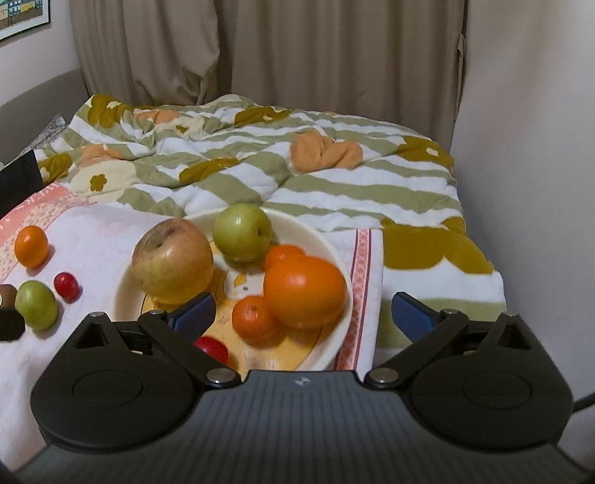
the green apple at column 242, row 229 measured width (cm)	5
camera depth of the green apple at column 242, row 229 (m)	0.24
